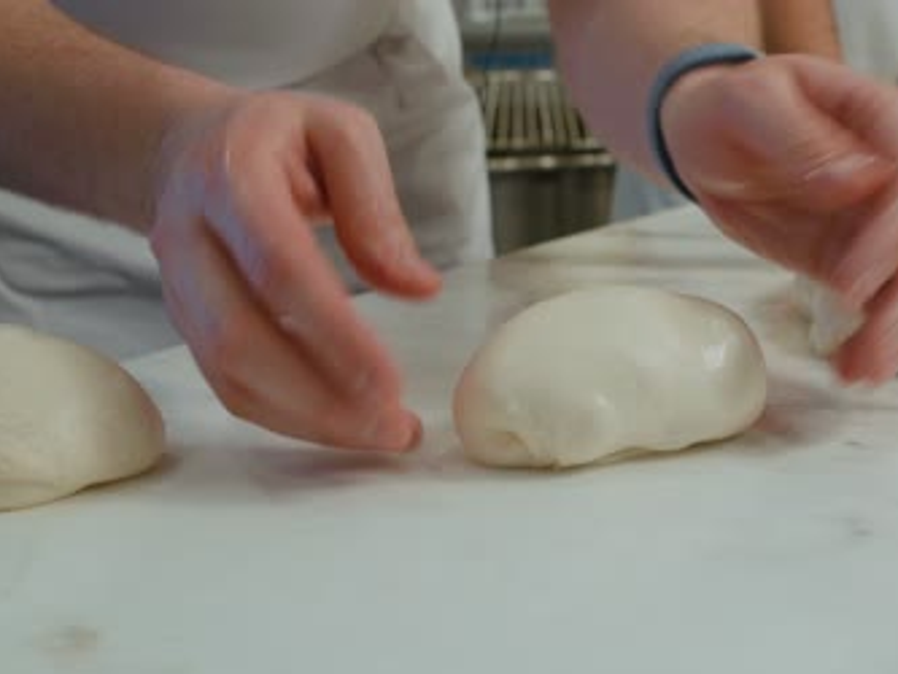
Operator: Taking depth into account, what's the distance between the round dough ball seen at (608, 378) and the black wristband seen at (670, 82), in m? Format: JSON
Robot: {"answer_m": 0.199}
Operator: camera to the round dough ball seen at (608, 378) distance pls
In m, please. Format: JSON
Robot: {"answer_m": 0.916}
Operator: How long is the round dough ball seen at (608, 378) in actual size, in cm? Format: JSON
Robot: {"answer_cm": 13.5}
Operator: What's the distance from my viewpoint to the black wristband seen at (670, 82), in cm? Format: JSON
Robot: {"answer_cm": 104.9}
